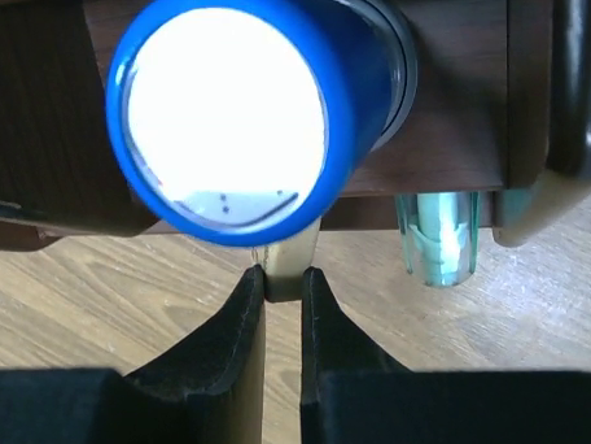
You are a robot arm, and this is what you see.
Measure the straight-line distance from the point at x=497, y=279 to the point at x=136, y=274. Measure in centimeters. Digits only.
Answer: 16.6
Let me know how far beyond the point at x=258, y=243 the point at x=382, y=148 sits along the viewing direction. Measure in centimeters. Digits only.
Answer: 5.5
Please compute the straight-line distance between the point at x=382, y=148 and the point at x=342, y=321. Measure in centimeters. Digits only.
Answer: 3.7
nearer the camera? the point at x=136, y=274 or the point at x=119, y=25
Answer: point at x=119, y=25
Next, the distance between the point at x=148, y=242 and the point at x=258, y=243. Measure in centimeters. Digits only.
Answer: 20.0
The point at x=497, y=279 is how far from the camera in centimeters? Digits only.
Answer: 20.1
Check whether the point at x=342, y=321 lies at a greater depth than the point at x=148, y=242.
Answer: no
